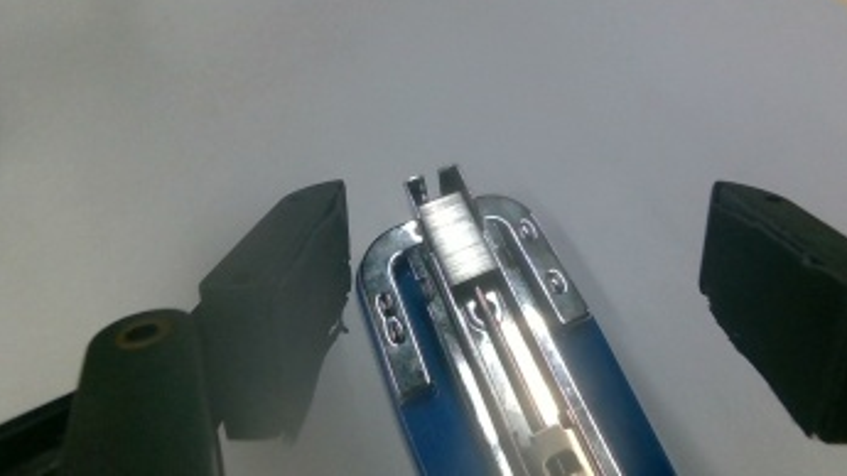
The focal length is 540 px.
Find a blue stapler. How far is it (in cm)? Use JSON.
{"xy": [509, 388], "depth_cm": 11.5}
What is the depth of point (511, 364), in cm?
11.6
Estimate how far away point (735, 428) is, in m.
0.135
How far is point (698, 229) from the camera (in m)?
0.168
